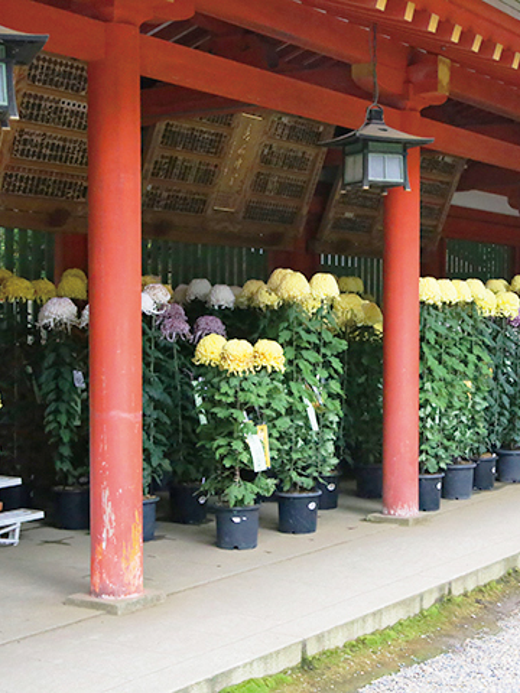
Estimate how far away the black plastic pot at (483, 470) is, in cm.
888.3
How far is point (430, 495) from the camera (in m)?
7.828
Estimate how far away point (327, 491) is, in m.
7.953
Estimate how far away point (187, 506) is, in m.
7.328
